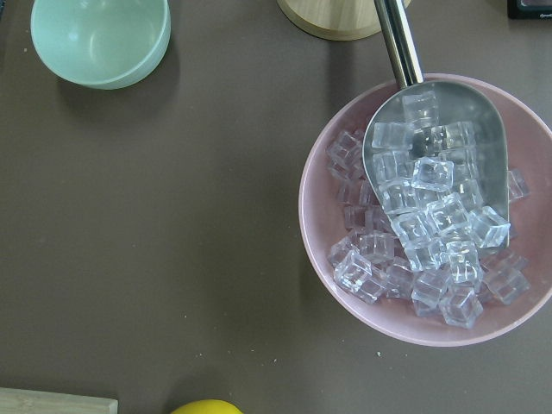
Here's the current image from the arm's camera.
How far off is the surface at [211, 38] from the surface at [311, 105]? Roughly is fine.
13 centimetres
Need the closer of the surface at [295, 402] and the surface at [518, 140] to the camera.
the surface at [518, 140]
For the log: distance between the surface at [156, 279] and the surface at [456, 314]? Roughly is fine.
28 centimetres
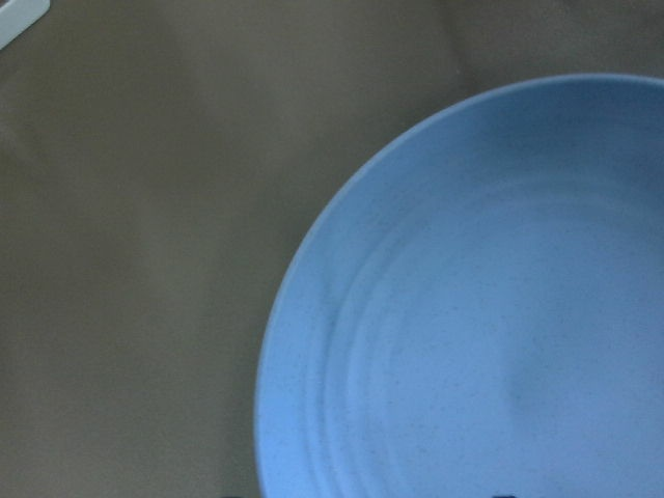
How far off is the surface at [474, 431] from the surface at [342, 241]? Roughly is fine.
9 centimetres
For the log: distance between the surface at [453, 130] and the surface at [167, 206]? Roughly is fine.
11 centimetres
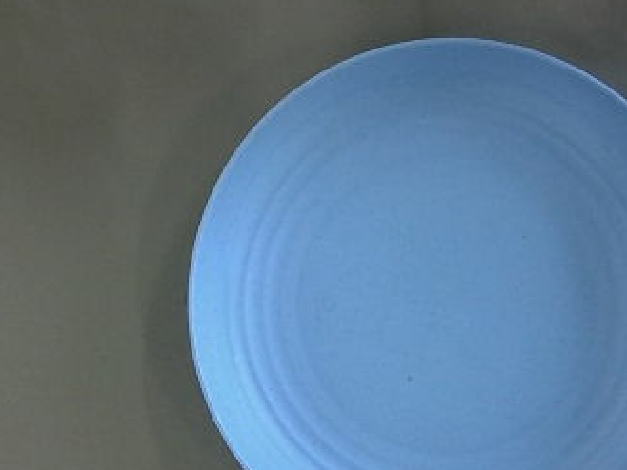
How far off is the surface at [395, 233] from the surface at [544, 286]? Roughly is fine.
7 centimetres
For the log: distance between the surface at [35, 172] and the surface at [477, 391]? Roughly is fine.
22 centimetres
